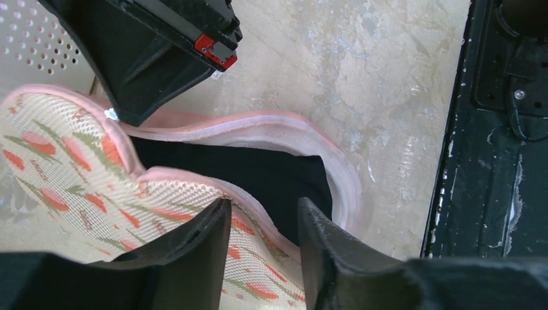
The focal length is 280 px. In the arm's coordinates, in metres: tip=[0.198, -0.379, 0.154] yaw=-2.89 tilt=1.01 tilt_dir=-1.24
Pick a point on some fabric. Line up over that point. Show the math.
Fabric: pixel (119, 203)
Spot straight below the gripper: (264, 202)
Gap right in the image ≈ -0.102 m
Gap up in the image ≈ 0.000 m
Image right, in the arm's axes = (cos(yaw), sin(yaw)) = (cos(-2.89), sin(-2.89)) = (-0.969, -0.249)
Image up, in the arm's axes = (-sin(yaw), cos(yaw)) = (0.249, -0.969)
Move = gap right × image right + gap up × image up = -0.102 × (-0.969, -0.249) + 0.000 × (0.249, -0.969) = (0.099, 0.025) m
Target = tip + move = (0.198, -0.379) + (0.099, 0.025) = (0.297, -0.354) m
Distance to move = √(0.099² + 0.025²) = 0.102 m
Lined up before moving (within 0.02 m)? 0.102 ≥ 0.02, so no
